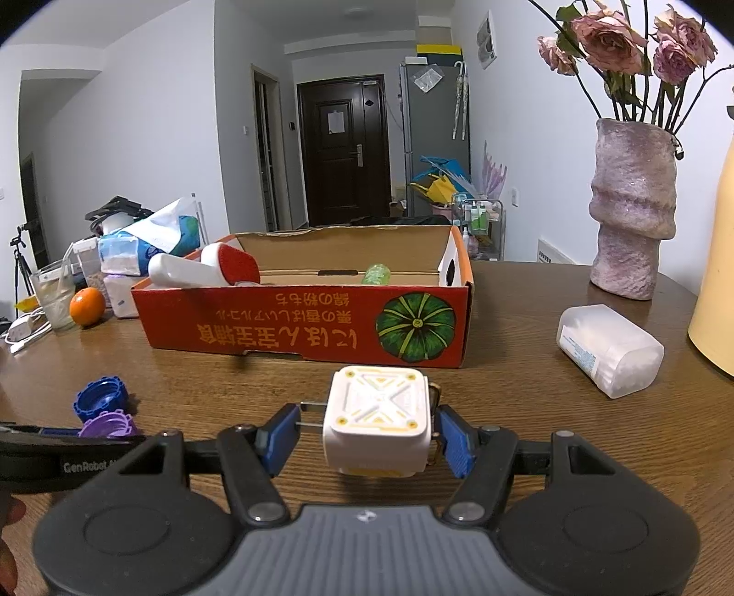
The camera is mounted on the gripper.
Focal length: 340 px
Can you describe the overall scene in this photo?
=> A black gripper with blue pads holds a small white cube-like object over a brown wooden table. On the table are an open red cardboard box, a translucent white container, an orange fruit and a textured vase of pink flowers. Behind it is a room with white walls, a dark door and a tall grey fridge.
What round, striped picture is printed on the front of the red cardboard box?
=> A green pumpkin or squash
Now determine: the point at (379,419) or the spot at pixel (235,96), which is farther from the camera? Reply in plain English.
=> In this photo, of the point at (379,419) and the spot at pixel (235,96), the more distant one is the spot at pixel (235,96).
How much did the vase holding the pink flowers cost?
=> Can't tell from the photo.
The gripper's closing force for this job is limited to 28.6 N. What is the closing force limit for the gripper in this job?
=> The closing force limit is 28.6 N.
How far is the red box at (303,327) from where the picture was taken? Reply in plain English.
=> The camera is separated from the red box at (303,327) by 27.3 cm.
